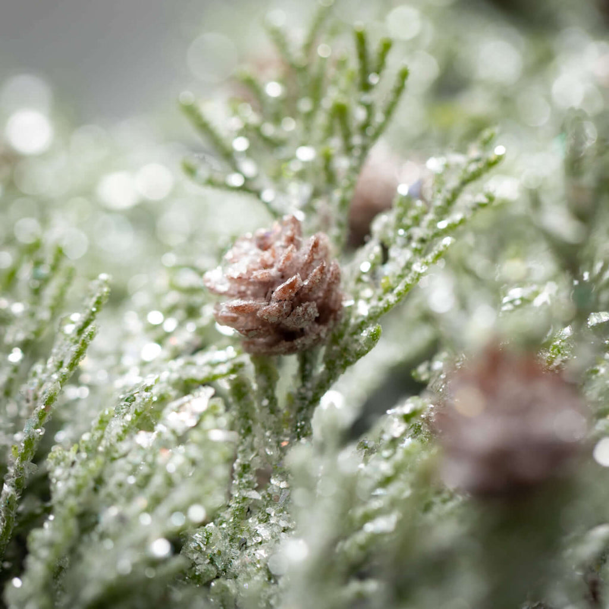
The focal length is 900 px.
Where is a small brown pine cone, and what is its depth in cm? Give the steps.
Pixel: (507, 425)
Edges: (442, 459), (573, 388)
Size in the image = √((573 - 442)² + (459 - 388)²) = 149 px
Real size ≈ 1.6 cm
Distance = focal length × real size / size in the image = 900 × 1.6 / 149 = 9.7 cm
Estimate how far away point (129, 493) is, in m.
0.11
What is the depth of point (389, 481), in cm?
10.5
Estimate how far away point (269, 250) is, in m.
0.12
